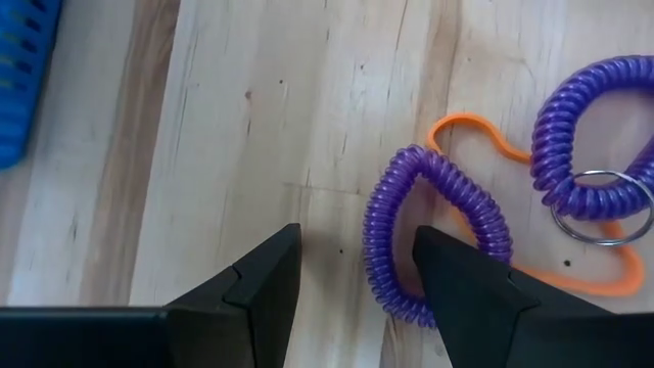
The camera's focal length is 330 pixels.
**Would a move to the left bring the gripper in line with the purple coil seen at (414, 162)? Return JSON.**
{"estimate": false}

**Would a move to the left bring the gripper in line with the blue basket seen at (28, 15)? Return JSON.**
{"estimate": true}

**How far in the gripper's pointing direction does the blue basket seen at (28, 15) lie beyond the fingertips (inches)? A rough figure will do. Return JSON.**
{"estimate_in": 1}

